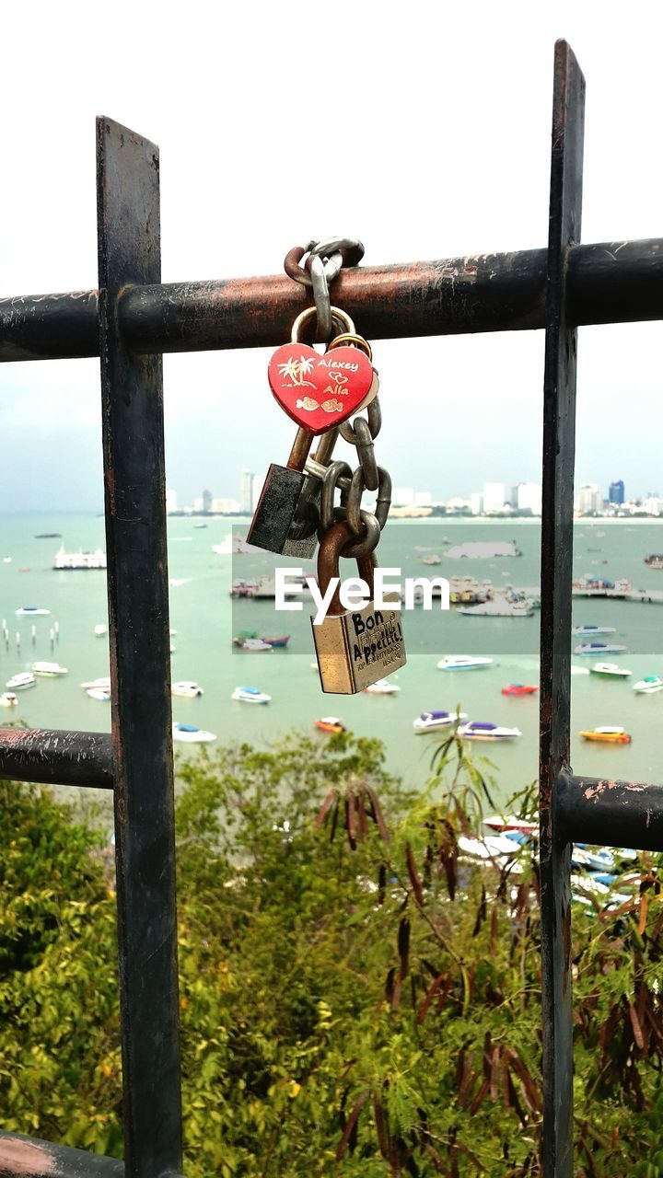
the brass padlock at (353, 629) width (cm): 4.1
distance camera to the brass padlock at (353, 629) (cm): 60.0
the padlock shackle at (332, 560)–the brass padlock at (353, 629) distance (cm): 4.3
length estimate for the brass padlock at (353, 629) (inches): 3.1
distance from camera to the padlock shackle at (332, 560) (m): 0.572
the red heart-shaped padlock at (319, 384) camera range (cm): 53.4
